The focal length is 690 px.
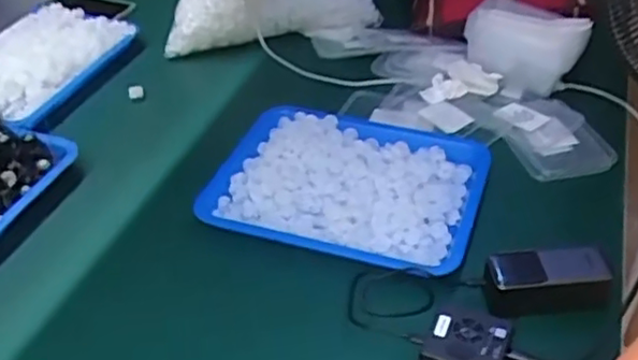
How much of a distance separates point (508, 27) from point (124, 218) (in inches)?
24.28

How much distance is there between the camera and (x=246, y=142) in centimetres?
95.5

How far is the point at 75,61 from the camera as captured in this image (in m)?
1.043

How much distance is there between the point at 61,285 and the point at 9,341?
0.086 meters

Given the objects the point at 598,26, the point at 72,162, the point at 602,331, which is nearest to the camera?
the point at 602,331

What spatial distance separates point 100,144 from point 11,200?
140mm

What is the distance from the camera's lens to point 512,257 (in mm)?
758

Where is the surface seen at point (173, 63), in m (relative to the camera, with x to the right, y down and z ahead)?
(-0.226, -0.181, 1.094)

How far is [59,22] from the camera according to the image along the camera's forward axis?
1067 millimetres

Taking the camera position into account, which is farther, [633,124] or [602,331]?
[633,124]

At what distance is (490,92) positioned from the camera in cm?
104.2

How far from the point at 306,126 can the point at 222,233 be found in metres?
0.200

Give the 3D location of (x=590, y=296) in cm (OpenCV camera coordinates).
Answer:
(29.1, 12.5, 73.1)

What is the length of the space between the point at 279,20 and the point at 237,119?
190mm

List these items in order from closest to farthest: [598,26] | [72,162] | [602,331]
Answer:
[602,331]
[72,162]
[598,26]

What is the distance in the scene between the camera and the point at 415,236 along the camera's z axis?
81.8cm

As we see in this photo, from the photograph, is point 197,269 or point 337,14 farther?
point 337,14

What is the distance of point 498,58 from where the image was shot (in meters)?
1.041

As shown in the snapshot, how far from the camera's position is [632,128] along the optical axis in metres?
1.035

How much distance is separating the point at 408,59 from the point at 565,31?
0.781 ft

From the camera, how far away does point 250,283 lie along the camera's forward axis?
2.670ft

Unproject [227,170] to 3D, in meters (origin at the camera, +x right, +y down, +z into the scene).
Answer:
(-0.120, -0.012, 0.912)

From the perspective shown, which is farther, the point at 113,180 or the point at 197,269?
the point at 113,180
